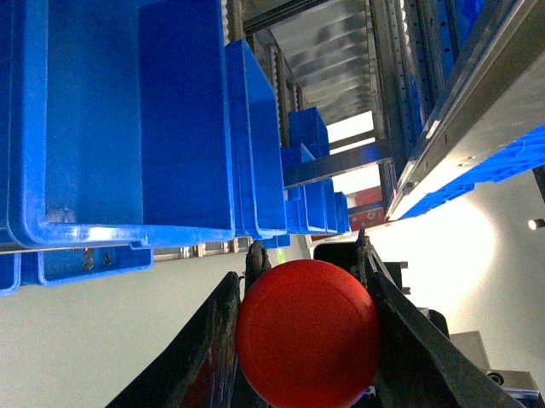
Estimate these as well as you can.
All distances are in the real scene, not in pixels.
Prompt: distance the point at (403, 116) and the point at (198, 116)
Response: About 63.0cm.

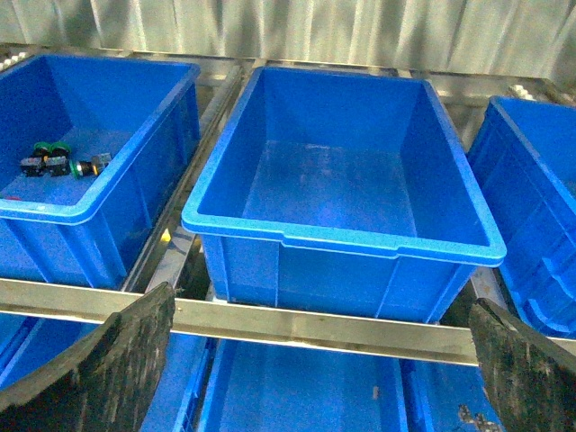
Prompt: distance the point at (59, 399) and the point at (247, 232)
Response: About 31.2cm.

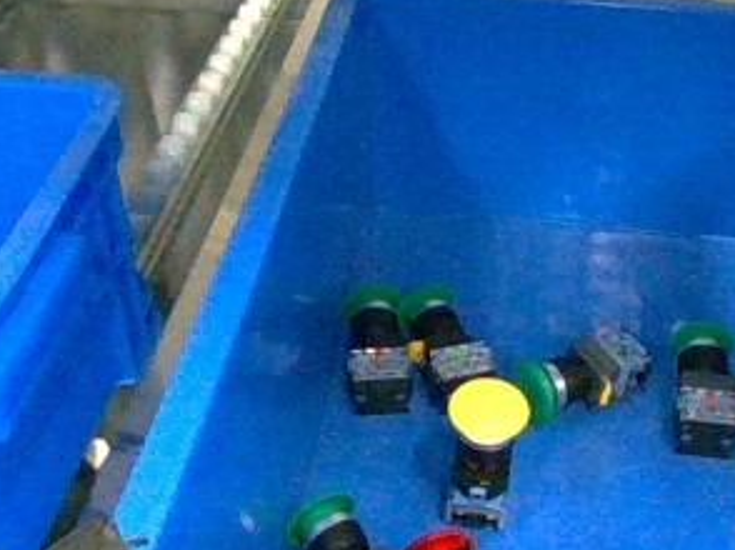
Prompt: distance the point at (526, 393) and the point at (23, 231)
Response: About 28.6cm.

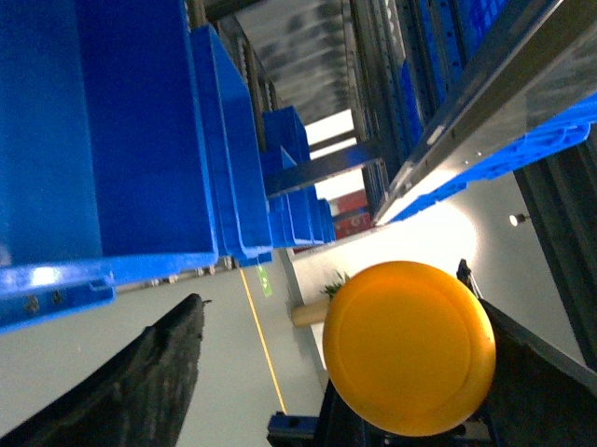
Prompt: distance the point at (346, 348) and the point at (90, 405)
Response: About 5.5cm.

